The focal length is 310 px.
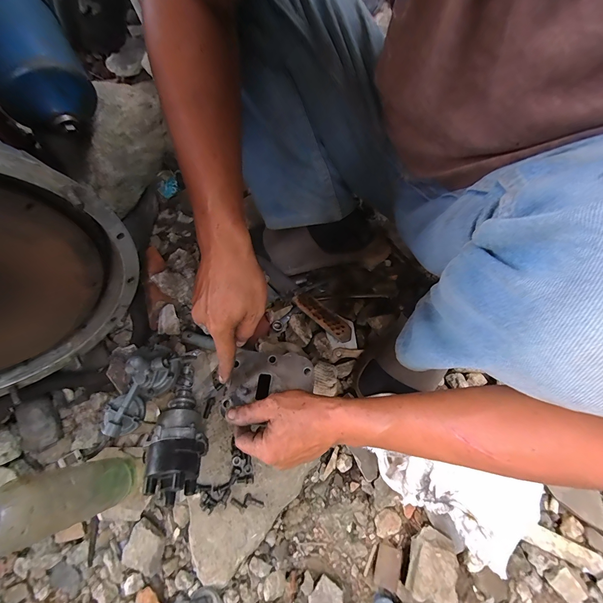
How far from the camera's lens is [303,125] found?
40.6 cm

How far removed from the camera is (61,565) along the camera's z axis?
441mm

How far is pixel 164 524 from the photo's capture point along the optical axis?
1.503 feet

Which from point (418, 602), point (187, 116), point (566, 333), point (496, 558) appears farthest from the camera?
point (418, 602)

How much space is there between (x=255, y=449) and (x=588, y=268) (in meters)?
0.32

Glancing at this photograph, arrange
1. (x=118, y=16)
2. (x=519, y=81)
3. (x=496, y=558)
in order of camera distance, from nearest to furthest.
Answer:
1. (x=519, y=81)
2. (x=496, y=558)
3. (x=118, y=16)

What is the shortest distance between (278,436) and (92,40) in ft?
2.93

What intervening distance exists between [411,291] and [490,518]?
0.36 meters

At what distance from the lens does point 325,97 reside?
37.6cm

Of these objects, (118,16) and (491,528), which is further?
(118,16)

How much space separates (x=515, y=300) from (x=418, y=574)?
45.7 cm

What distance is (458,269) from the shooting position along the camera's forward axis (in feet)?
0.83

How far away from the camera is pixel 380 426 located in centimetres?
28.9

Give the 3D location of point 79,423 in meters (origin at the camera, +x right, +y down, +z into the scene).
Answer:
(-0.376, 0.207, 0.519)

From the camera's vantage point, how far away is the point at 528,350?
15.5 cm

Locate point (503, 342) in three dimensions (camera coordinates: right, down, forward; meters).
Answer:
(0.117, 0.024, 0.177)

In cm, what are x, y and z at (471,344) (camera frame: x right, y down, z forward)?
(12.7, 3.2, 22.7)

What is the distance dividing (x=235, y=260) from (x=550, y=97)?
25.8 centimetres

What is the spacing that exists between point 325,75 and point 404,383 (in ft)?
1.42

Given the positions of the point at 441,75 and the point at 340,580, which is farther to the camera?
the point at 340,580

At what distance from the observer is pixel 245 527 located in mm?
446

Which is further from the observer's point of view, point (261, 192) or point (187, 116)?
point (261, 192)

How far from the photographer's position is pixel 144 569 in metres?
0.43
